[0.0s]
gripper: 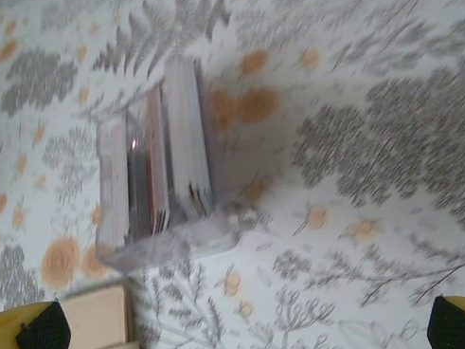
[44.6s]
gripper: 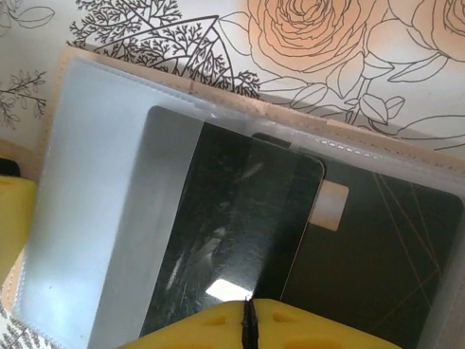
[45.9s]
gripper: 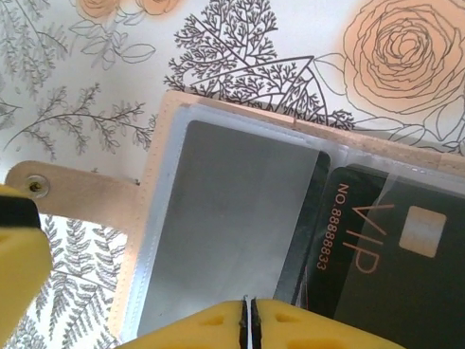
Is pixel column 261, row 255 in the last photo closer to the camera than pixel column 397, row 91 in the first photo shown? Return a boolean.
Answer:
true
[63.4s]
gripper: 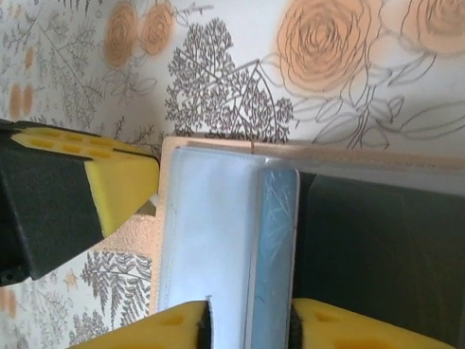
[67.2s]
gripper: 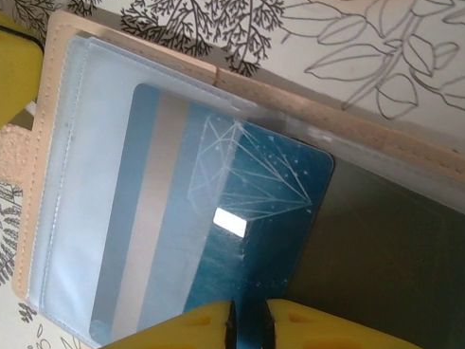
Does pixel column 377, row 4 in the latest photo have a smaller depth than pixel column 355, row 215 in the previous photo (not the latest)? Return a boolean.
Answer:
true
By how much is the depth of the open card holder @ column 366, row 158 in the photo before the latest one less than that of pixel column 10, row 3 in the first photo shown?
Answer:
397 mm
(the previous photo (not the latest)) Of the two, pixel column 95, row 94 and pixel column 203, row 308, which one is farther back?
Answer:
pixel column 95, row 94
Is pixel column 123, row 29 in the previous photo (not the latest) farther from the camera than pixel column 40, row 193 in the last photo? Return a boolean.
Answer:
true
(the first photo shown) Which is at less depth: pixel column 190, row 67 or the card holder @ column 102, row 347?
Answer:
pixel column 190, row 67
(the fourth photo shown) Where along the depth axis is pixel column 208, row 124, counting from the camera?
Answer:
166 mm
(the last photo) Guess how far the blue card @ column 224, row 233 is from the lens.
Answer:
94 mm
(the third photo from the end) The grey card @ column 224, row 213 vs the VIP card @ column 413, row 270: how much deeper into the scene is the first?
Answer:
37 mm
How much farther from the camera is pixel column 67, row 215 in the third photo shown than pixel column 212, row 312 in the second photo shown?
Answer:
79 mm
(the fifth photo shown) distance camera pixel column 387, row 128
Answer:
83 mm
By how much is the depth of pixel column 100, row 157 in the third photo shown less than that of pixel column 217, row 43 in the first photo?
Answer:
142 mm
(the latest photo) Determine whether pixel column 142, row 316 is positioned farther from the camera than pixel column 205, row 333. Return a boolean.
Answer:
true
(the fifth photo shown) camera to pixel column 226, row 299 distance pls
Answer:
97 mm
